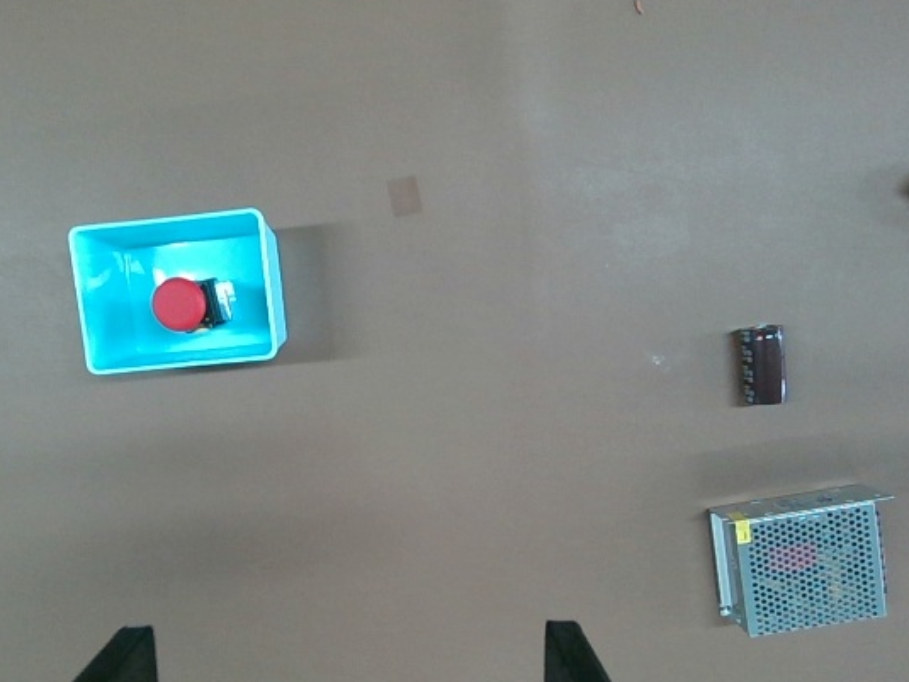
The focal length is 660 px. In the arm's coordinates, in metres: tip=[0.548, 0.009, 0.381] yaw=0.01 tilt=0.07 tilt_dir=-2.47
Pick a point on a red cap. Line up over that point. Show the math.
Red cap: pixel (180, 305)
Going straight down, the gripper lands at: (409, 404)
Error right in the picture ≈ -0.159 m
Error up in the picture ≈ 0.086 m
Picture right, in the arm's axes = (cos(yaw), sin(yaw)) = (cos(0.01), sin(0.01)) = (1.000, 0.010)
Picture up, in the arm's axes = (-sin(yaw), cos(yaw)) = (-0.010, 1.000)
Move = error right × picture right + error up × picture up = -0.159 × (1.000, 0.010) + 0.086 × (-0.010, 1.000) = (-0.160, 0.084) m
Goal = tip + move = (0.548, 0.009) + (-0.160, 0.084) = (0.388, 0.093) m
Distance to move = √((-0.160)² + 0.084²) = 0.181 m
Lined up before the move (within 0.02 m)? 0.181 ≥ 0.02, so no
